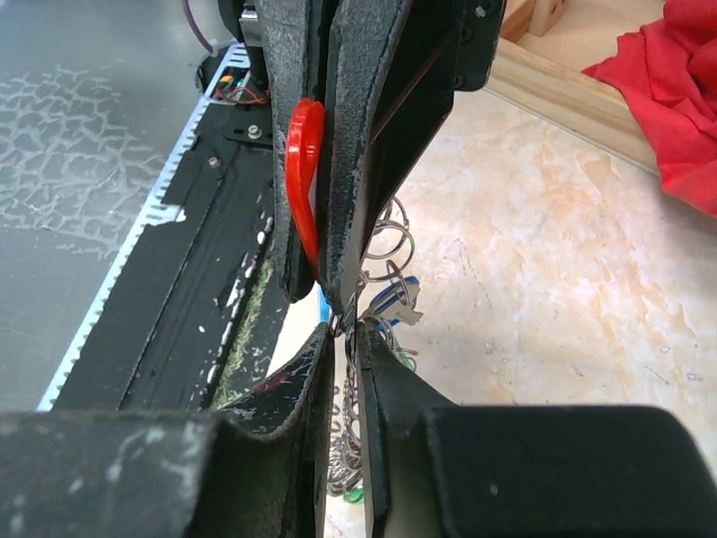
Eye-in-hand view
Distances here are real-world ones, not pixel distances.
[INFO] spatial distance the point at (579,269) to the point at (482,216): 0.091 meters
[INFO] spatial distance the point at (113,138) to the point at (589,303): 0.483 meters
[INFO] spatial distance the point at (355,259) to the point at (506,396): 0.265 meters
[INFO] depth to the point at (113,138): 0.456 meters
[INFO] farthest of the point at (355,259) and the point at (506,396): the point at (506,396)
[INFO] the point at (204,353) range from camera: 0.353 meters
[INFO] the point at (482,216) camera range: 0.389 meters
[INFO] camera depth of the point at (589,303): 0.347 meters
